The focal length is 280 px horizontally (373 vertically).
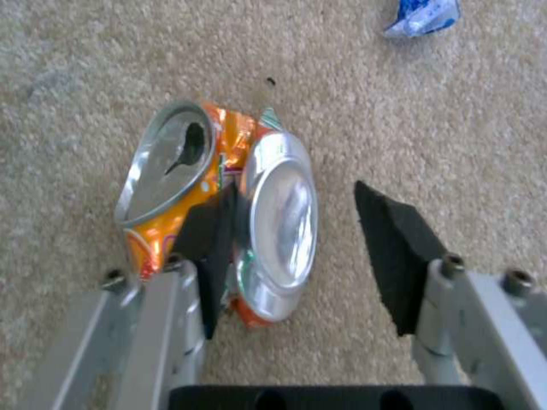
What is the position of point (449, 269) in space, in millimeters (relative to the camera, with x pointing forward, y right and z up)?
(76, 49, -14)

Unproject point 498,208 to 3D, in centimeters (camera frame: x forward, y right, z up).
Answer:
(17.6, 14.5, -0.3)

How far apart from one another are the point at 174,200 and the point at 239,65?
78mm

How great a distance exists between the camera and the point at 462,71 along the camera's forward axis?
19.0 centimetres

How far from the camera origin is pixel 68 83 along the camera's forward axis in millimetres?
140

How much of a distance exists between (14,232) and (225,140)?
10.1cm

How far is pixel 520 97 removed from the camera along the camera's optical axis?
195mm

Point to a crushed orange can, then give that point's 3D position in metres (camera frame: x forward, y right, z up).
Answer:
[232,139], at (0.128, -0.019, 0.022)

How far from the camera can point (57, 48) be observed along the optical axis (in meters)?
0.142

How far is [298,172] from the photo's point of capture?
0.123 meters

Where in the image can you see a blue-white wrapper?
(424, 14)

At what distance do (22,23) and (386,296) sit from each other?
20.0 centimetres

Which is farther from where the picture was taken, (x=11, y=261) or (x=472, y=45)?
(x=472, y=45)

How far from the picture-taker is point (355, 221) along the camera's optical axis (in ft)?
0.517

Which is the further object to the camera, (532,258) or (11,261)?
(532,258)

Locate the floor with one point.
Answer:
(427, 103)

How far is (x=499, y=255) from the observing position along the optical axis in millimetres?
170

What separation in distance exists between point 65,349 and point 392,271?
0.312ft

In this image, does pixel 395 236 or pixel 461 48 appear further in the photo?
pixel 461 48

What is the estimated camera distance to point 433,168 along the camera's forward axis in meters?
0.173
